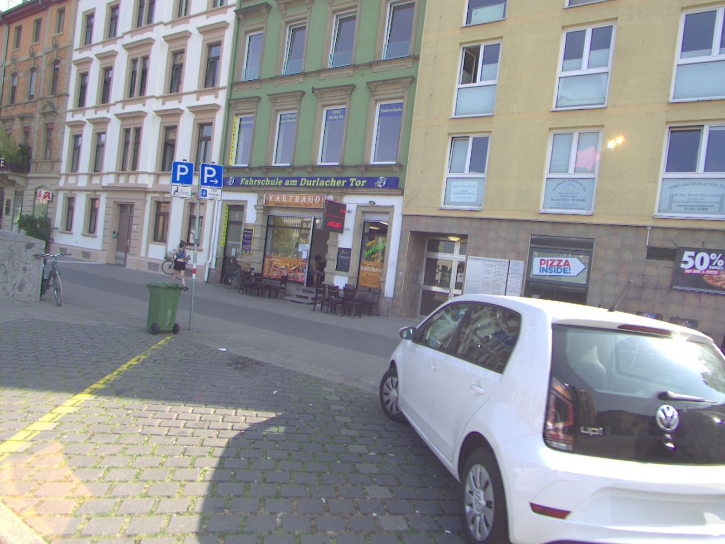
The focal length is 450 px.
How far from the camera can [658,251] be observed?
10640mm

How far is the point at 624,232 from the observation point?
11028 mm

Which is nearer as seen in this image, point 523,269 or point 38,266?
point 38,266

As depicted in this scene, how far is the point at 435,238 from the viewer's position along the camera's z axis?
15302 millimetres

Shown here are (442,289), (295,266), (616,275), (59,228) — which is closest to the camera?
(616,275)

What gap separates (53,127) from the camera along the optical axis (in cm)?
2794

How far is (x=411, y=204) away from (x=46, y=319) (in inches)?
387

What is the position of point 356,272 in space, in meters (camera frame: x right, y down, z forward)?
(-0.21, 0.01, 15.71)

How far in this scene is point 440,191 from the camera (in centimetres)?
1383

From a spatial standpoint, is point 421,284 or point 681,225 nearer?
point 681,225

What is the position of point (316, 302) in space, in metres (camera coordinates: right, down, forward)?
(-1.65, 1.05, 16.24)

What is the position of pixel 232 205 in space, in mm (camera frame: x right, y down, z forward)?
(-5493, -2715, 19305)

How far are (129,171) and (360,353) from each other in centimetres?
1988

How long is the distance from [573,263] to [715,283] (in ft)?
10.2

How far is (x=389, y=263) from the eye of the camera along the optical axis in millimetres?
14770

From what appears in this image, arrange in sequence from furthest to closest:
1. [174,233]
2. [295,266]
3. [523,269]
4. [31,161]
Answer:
1. [31,161]
2. [174,233]
3. [295,266]
4. [523,269]

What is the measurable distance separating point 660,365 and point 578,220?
10.2 m

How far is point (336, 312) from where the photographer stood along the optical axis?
13.6m

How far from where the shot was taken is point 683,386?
2383 millimetres

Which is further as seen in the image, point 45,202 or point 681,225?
point 45,202

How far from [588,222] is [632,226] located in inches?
40.3

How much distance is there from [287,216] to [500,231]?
8570 millimetres

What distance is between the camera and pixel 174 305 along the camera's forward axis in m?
8.47
